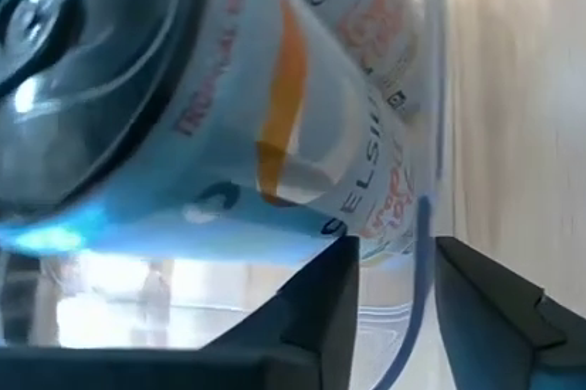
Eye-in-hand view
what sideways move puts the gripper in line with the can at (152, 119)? 36 millimeters left
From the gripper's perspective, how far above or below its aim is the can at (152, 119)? 42 millimeters up
